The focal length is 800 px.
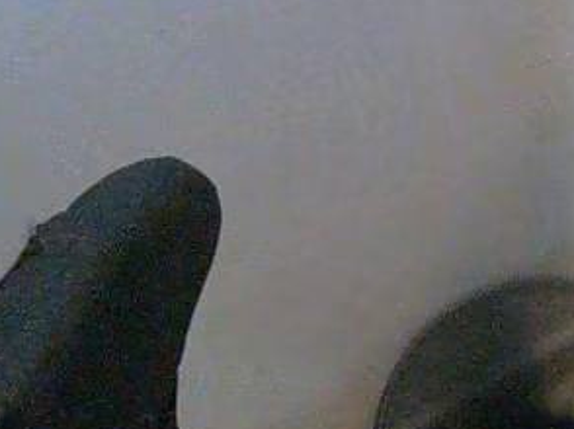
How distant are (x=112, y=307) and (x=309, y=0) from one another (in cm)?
29.8

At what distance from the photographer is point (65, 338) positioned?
0.225 ft

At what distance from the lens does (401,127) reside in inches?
17.56

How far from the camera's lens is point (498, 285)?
0.618m

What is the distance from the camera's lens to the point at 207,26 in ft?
1.118

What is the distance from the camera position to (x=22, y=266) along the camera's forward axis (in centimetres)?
7.7

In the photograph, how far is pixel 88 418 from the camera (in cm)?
7.1

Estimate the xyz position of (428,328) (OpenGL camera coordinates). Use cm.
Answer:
(11.0, -8.9, -61.9)

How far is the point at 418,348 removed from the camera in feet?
2.056

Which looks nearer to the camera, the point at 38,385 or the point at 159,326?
the point at 38,385

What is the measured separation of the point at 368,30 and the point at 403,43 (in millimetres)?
26

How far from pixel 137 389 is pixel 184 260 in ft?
0.059

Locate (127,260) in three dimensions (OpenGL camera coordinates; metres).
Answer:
(-0.015, -0.004, -0.079)

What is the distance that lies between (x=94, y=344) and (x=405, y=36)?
1.136ft

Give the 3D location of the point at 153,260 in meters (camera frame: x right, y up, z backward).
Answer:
(-0.013, -0.005, -0.084)

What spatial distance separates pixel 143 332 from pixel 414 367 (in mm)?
577

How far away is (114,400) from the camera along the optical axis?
0.247 feet

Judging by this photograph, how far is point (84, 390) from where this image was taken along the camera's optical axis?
7.1 centimetres
